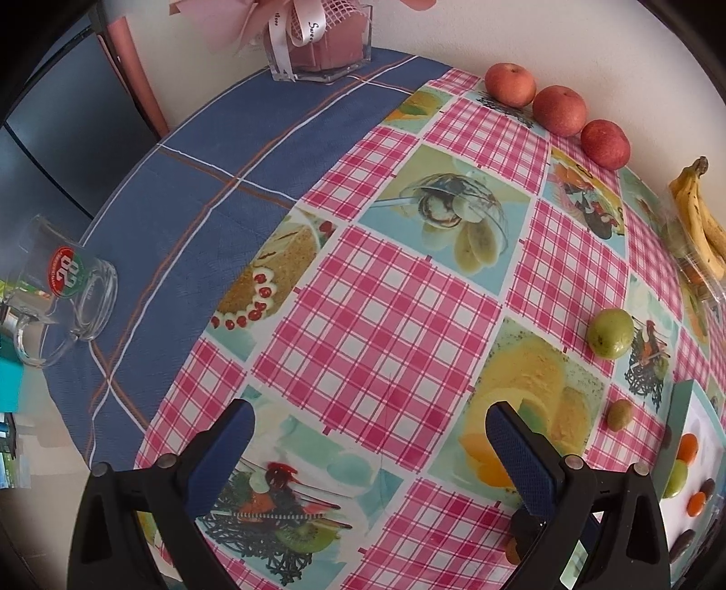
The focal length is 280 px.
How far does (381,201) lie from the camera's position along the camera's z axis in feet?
0.657

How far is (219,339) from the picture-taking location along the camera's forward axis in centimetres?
17.0

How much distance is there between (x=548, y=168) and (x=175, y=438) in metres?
0.407

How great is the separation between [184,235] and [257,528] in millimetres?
232

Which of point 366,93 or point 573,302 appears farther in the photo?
point 366,93

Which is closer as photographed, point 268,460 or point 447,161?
point 268,460

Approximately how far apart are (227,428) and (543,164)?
1.095ft

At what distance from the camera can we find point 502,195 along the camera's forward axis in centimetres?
20.4

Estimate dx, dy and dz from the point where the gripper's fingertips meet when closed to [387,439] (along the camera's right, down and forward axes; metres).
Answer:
(0.012, 0.035, 0.023)

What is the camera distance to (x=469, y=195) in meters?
0.203

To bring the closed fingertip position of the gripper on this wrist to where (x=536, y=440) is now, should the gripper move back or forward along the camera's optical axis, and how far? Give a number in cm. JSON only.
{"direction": "back", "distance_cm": 5.5}

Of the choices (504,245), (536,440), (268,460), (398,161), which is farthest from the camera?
(398,161)

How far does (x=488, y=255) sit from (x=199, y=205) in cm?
24.8

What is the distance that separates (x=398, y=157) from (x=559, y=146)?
0.226 m

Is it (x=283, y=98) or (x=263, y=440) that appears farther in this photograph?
(x=283, y=98)

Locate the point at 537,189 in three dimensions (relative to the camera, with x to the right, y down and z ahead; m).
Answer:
(0.159, -0.122, 0.206)

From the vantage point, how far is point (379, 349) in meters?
0.169

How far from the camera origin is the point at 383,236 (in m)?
0.190

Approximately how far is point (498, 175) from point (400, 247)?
12.8 centimetres

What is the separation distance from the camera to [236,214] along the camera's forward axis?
0.653ft

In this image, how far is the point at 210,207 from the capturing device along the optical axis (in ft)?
0.665

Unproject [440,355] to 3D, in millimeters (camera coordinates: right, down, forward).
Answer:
(45, 22, 168)

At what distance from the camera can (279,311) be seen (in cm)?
17.5

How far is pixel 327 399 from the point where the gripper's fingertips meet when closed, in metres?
0.040

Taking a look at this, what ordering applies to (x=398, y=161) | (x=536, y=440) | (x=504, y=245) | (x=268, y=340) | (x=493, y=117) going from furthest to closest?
(x=493, y=117) → (x=398, y=161) → (x=504, y=245) → (x=268, y=340) → (x=536, y=440)

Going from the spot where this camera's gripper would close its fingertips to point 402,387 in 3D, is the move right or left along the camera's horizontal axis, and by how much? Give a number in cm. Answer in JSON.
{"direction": "right", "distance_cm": 2.1}

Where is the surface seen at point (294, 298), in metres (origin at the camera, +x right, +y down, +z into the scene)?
(-0.048, -0.014, 0.178)
